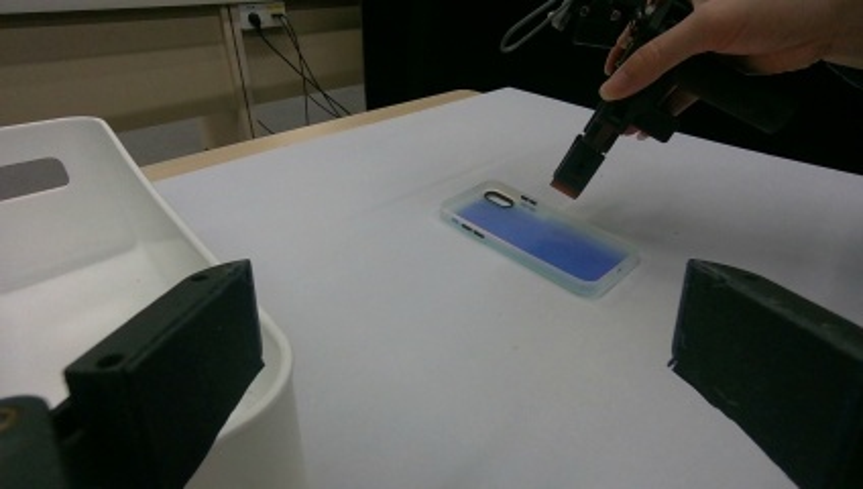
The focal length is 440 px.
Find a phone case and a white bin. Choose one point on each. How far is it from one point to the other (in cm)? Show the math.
Phone case: pixel (546, 239), depth: about 35.3 cm
White bin: pixel (82, 235), depth: about 29.3 cm
Offset in the image plane: about 32.6 cm
Depth offset = 35.3 - 29.3 = 6.0 cm
Straight-line distance = sqrt(offset in the image plane^2 + depth offset^2) = sqrt(32.6^2 + 6.0^2) = 33.1 cm
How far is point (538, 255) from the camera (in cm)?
33.1
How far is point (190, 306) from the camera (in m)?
0.069
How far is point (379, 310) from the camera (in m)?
0.276
